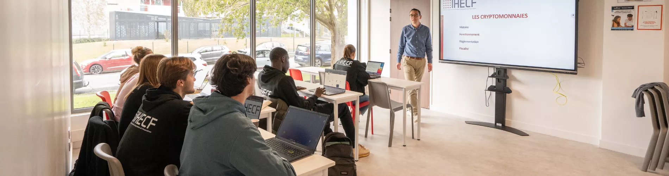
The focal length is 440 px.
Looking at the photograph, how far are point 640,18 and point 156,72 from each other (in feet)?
13.6

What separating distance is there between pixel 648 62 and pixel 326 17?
14.4ft

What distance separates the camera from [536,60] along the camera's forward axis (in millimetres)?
4910

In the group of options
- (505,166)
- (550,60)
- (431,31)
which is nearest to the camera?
(505,166)

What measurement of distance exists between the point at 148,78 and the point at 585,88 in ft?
14.1

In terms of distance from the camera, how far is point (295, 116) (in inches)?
95.3

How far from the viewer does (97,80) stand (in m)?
5.04

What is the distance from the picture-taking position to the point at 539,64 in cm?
489

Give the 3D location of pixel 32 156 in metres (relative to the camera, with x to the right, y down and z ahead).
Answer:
(-0.67, 0.15, 0.99)

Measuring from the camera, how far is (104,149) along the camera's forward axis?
1.90 m

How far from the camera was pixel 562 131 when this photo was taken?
4969mm

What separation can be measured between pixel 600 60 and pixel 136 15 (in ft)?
16.6

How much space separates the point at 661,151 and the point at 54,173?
4.34 metres

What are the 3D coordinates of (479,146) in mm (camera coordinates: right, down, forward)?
(1508, 610, 4625)

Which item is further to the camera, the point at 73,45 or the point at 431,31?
the point at 431,31

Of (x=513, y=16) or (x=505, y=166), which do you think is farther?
(x=513, y=16)

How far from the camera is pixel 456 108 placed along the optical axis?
6.14 m

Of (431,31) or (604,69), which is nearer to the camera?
(604,69)

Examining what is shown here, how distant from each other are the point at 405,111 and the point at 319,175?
2.76 meters

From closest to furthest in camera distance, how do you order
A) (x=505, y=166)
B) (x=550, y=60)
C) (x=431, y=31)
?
(x=505, y=166) → (x=550, y=60) → (x=431, y=31)

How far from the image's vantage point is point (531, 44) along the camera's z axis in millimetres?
4922

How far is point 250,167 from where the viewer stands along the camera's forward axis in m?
1.63

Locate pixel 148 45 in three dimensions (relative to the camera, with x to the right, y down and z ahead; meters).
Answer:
(-2.21, -0.51, 5.29)
